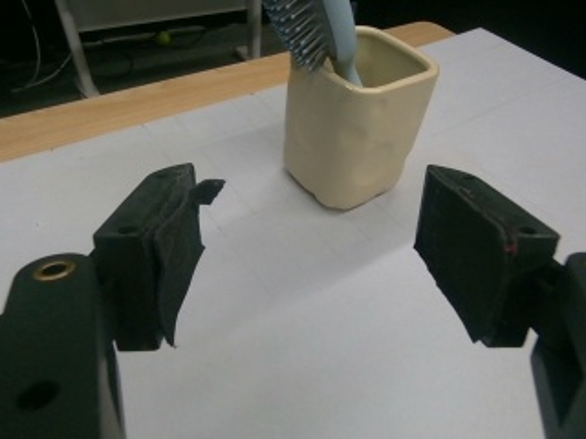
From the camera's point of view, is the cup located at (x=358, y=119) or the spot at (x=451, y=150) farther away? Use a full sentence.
Of the pair the spot at (x=451, y=150) and the cup located at (x=358, y=119), the one farther out is the spot at (x=451, y=150).
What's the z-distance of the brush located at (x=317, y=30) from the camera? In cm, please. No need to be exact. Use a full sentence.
Along the camera's viewing axis, the brush located at (x=317, y=30) is 22cm out.
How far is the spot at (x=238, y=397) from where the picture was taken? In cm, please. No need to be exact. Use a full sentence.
From where the picture was taken, the spot at (x=238, y=397) is about 21cm away.
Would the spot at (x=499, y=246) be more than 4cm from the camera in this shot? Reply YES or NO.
YES
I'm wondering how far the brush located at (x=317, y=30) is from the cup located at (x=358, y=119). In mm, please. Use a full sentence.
The cup located at (x=358, y=119) and the brush located at (x=317, y=30) sit about 57mm from each other.
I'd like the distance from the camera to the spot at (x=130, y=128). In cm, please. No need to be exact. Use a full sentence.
Looking through the camera, the spot at (x=130, y=128) is about 36cm away.
